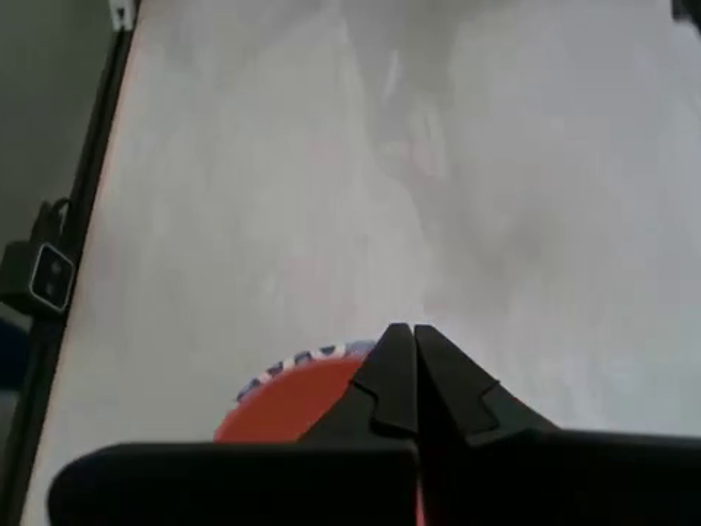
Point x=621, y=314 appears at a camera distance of 37 cm.
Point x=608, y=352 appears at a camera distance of 36 cm.
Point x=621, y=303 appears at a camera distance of 37 cm.
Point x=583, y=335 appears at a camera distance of 36 cm.
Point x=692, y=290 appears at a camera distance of 38 cm.
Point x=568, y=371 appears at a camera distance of 35 cm.
